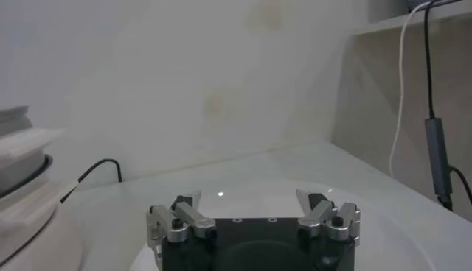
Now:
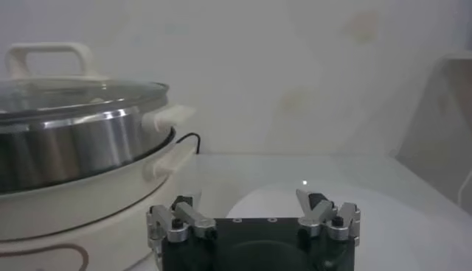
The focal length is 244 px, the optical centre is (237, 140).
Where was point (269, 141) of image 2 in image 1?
[199, 151]
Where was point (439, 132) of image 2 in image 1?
[363, 109]
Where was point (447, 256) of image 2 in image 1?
[389, 239]
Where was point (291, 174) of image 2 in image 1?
[226, 182]
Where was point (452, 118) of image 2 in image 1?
[371, 94]
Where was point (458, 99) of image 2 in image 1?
[372, 74]
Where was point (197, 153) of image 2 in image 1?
[120, 181]
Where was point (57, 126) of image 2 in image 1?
out of view
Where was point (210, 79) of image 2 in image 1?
[113, 93]
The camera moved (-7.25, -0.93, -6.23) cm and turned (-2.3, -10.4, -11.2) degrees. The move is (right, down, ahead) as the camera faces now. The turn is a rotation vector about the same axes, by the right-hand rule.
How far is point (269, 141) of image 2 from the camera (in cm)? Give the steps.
Same point in image 1: (199, 151)
Lens distortion: small
Without the rotation = (199, 151) rotated by (2.3, 10.4, 11.2) degrees = (243, 138)
Disparity in x = 243 - 269 = -26 px
Pixels from centre = 243 - 237 = 6 px
Depth = (focal length * move right - pixels from centre * move ahead) / disparity = (244 * (-7.25) - 6 * (-6.23)) / (-26) = (-1769 - (-37.38)) / (-26) = -1731.62 / (-26) = 66.6 cm
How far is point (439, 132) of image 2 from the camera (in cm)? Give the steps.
Same point in image 1: (363, 109)
Lens distortion: small
Without the rotation = (363, 109) rotated by (2.3, 10.4, 11.2) degrees = (431, 128)
Disparity in x = 431 - 439 = -8 px, too small to triangulate
Depth: about 63.3 cm
